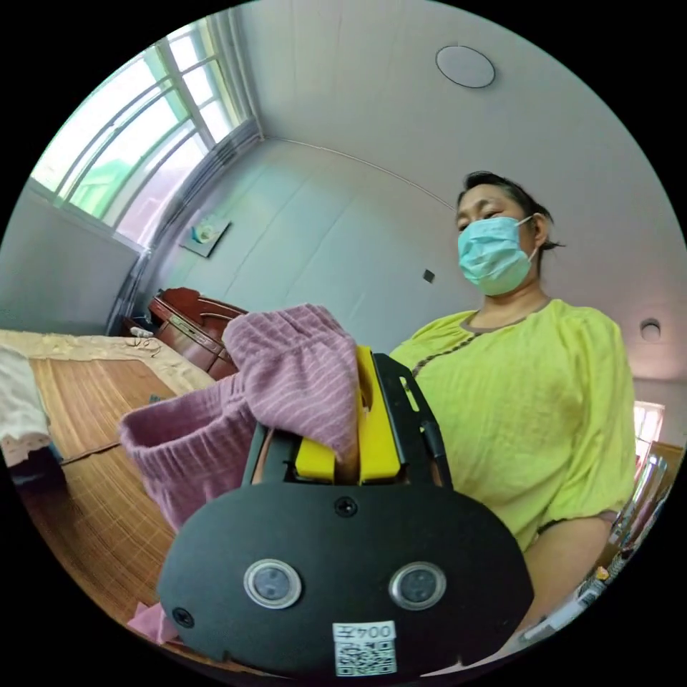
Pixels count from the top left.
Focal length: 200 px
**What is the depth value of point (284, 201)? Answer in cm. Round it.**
207 cm.

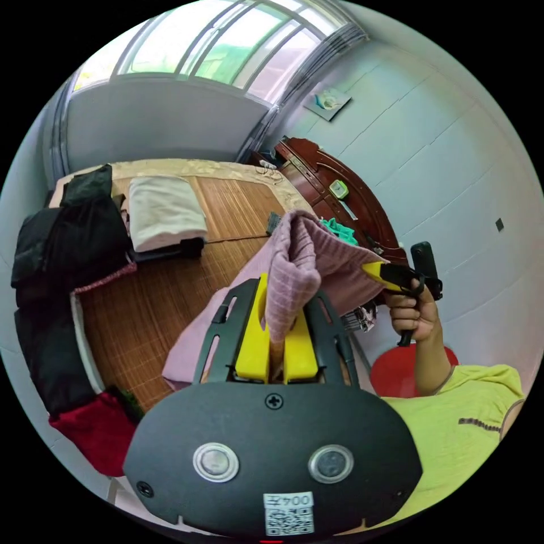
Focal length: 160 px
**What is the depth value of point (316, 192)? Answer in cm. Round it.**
189 cm.

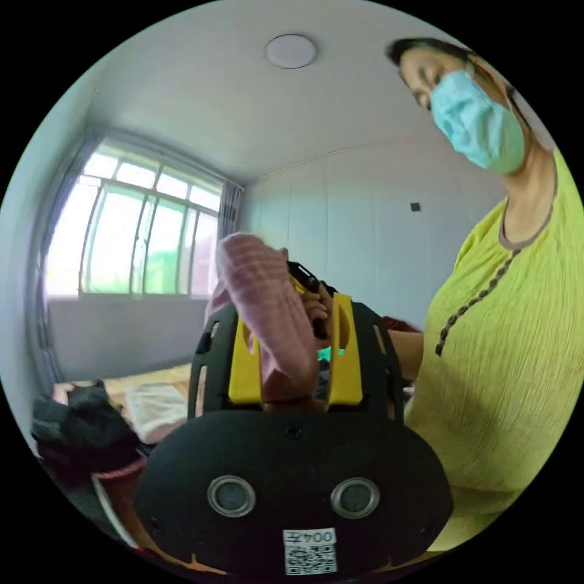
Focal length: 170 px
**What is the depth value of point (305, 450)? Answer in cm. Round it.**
4 cm.

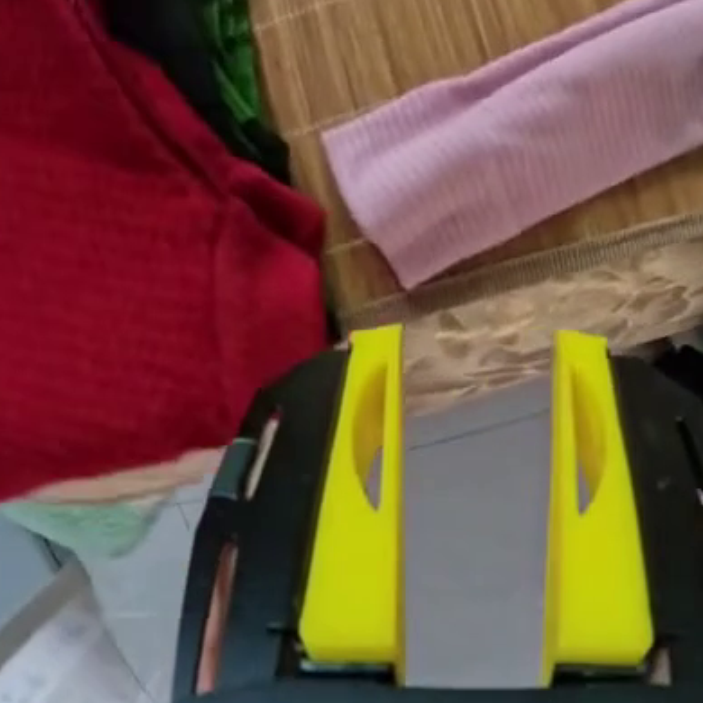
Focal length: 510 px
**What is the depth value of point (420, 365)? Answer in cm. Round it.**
33 cm.

